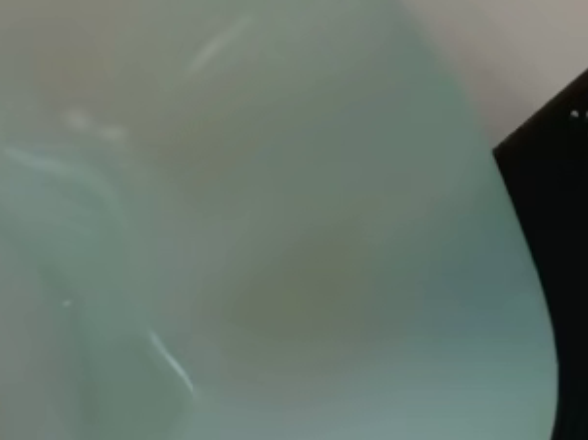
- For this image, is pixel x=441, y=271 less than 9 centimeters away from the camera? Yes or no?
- no
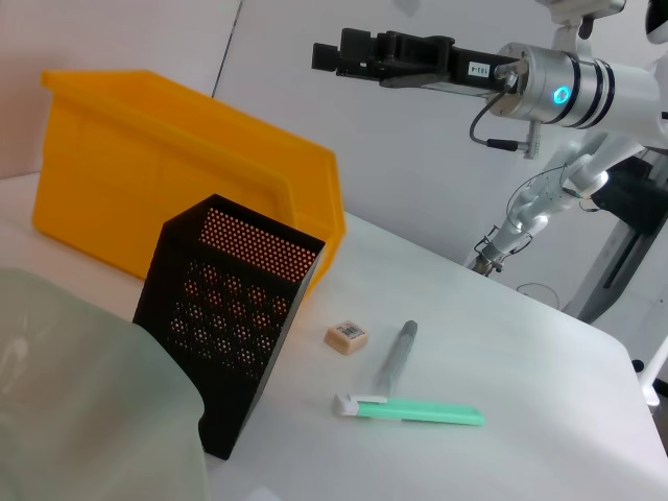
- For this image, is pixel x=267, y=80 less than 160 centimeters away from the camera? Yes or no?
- yes
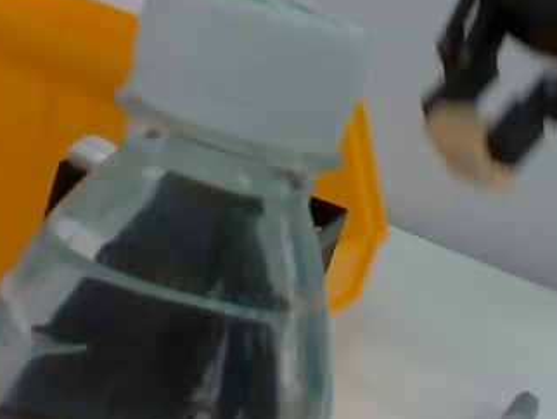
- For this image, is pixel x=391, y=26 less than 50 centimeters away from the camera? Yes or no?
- no
